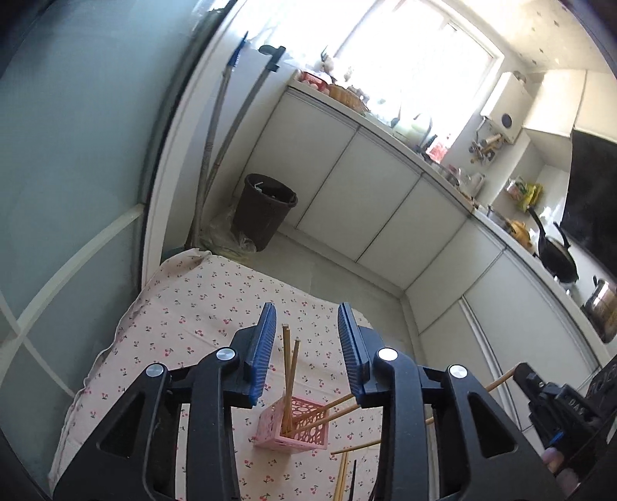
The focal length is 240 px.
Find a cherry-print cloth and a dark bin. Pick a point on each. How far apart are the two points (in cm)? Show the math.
Cherry-print cloth: pixel (191, 308), depth ≈ 42.0 cm
Dark bin: pixel (262, 211), depth ≈ 96.3 cm
Offset in the image plane ≈ 28.2 cm
Depth offset = 96.3 - 42.0 = 54.3 cm
Straight-line distance = sqrt(offset in the image plane^2 + depth offset^2) = sqrt(28.2^2 + 54.3^2) = 61.2 cm
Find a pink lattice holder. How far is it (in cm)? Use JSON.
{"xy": [311, 439], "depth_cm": 26.9}
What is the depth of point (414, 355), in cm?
109.2
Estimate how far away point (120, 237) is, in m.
0.26
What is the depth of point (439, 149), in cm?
148.0
